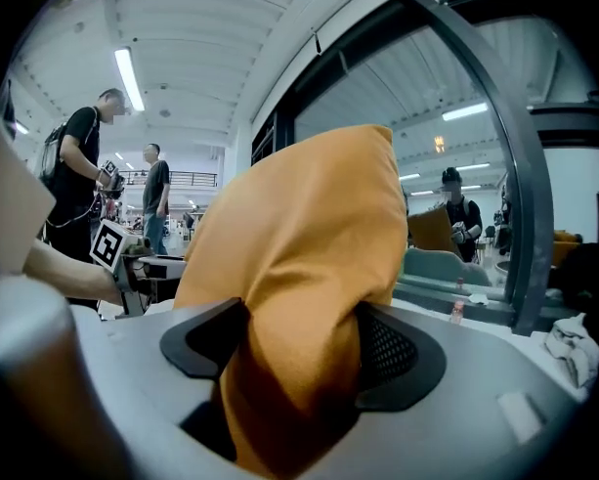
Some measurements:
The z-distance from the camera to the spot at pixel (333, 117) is 2387 millimeters.
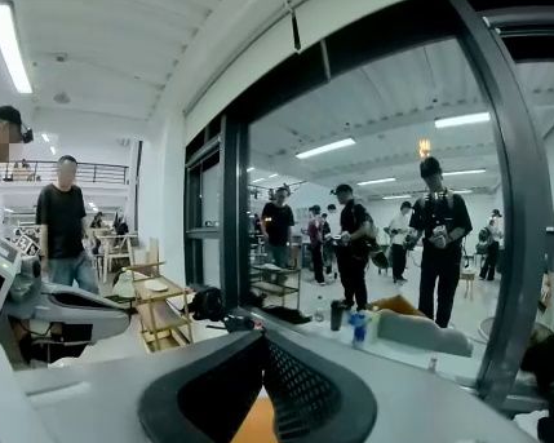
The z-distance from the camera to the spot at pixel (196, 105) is 1977 millimeters.
